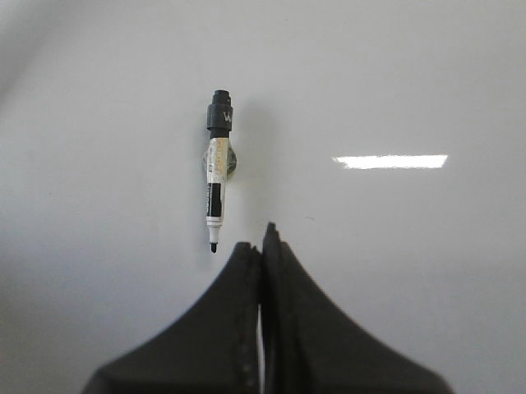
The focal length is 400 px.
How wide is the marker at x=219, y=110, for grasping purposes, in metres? 0.017 m
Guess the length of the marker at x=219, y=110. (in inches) 4.8 in
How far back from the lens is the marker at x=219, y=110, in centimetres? 34.0 cm
